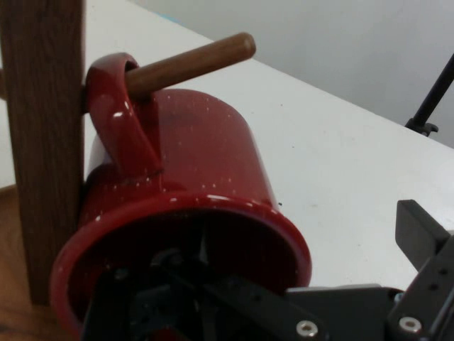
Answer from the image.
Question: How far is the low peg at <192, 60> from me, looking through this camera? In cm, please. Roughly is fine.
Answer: The depth is 15 cm.

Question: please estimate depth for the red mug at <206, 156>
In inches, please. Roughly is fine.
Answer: Roughly 6 in from the viewpoint.

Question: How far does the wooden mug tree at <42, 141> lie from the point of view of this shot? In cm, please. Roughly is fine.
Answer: About 15 cm.

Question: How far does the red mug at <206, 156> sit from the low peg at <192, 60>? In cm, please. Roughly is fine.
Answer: Around 4 cm, point to point.

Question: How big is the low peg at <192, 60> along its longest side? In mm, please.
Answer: I'd put the low peg at <192, 60> at 47 mm.

